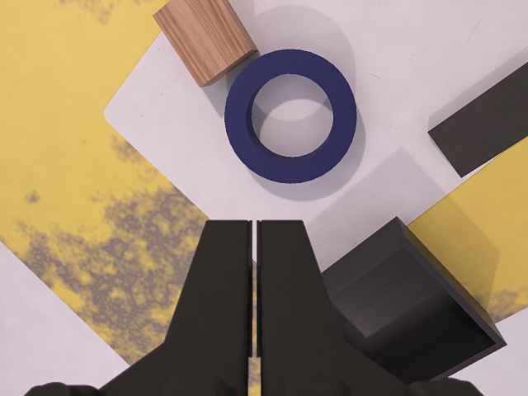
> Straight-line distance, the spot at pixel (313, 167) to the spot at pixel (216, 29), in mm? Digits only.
140
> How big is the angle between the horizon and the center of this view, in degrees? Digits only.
68
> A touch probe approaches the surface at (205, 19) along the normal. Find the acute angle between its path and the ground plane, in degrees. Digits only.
90
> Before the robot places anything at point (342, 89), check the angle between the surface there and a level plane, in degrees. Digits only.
0
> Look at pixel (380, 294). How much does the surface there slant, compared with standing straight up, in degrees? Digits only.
90
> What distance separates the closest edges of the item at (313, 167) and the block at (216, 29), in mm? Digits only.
7
